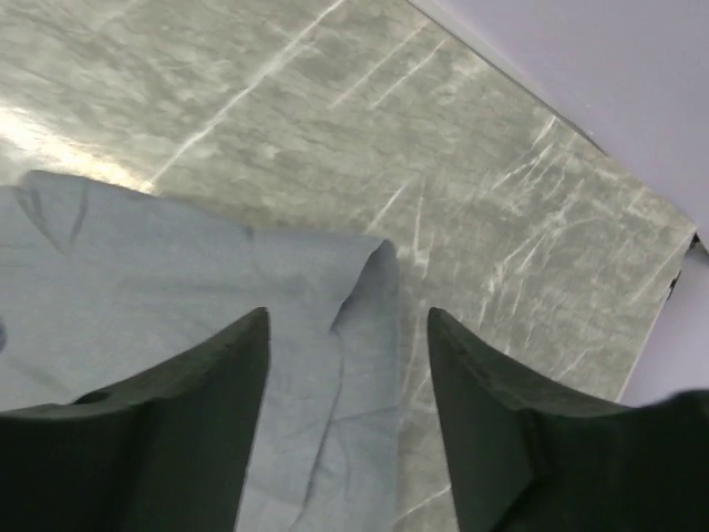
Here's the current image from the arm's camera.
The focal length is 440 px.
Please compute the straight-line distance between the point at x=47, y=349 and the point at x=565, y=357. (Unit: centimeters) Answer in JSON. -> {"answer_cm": 34.5}
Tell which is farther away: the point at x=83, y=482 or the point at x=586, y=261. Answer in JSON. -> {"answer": "point at x=586, y=261"}
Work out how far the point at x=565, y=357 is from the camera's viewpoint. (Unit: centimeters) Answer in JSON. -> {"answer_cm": 33.2}
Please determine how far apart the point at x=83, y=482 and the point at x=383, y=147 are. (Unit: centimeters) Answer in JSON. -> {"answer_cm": 25.7}
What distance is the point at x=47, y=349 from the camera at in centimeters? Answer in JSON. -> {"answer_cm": 24.2}
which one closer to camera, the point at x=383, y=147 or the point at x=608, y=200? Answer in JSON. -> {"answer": "point at x=383, y=147"}
